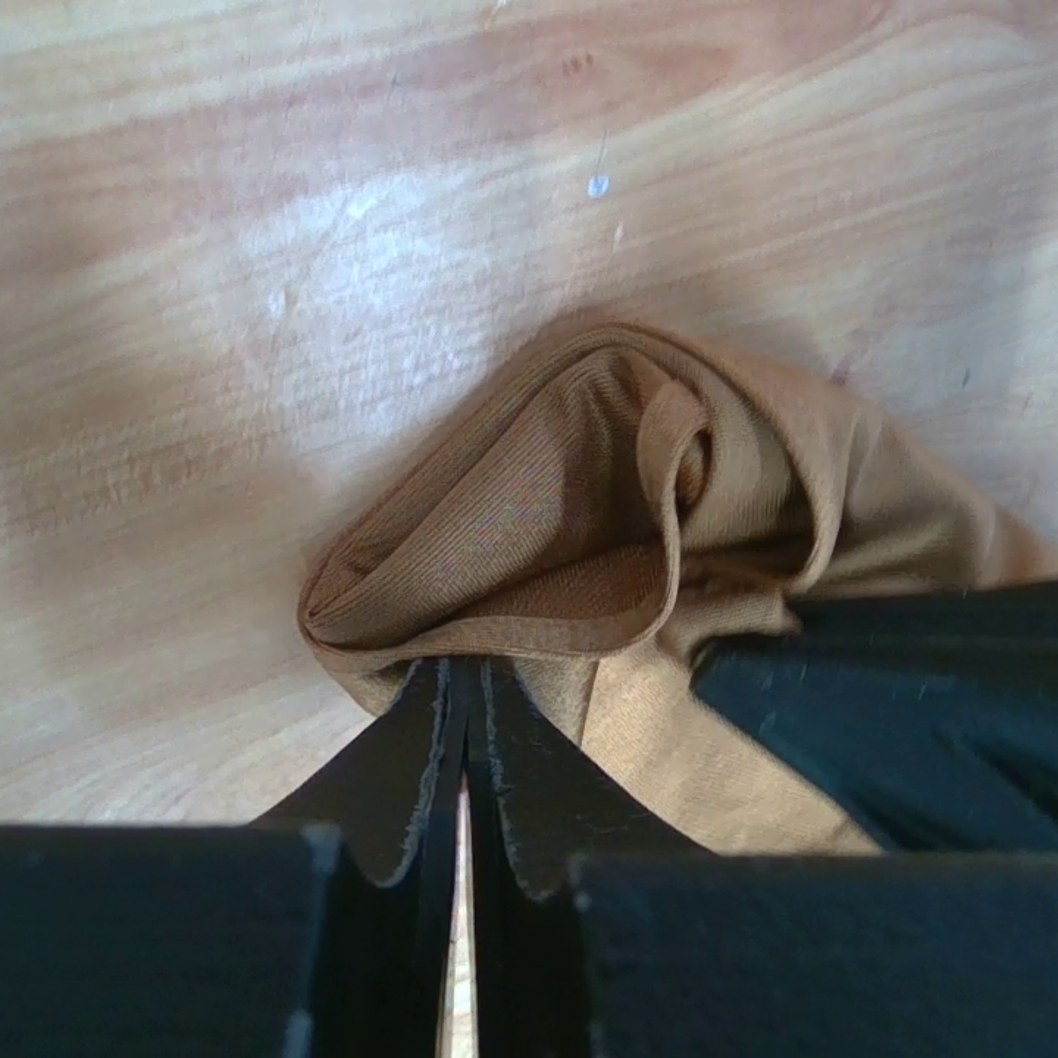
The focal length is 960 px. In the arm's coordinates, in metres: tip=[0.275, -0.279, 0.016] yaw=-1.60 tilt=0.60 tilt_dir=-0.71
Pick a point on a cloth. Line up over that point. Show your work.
Cloth: pixel (669, 487)
Where the gripper would land: (446, 635)
Error right in the picture ≈ 0.026 m
Error up in the picture ≈ 0.029 m
Picture right, in the arm's axes = (cos(yaw), sin(yaw)) = (cos(-1.60), sin(-1.60)) = (-0.029, -1.000)
Picture up, in the arm's axes = (-sin(yaw), cos(yaw)) = (1.000, -0.029)
Move = error right × picture right + error up × picture up = 0.026 × (-0.029, -1.000) + 0.029 × (1.000, -0.029) = (0.028, -0.027) m
New position = tip + move = (0.275, -0.279) + (0.028, -0.027) = (0.303, -0.306) m
Distance to move = √(0.028² + (-0.027)²) = 0.039 m
Lined up to begin with (within 0.02 m)? 0.039 ≥ 0.02, so no
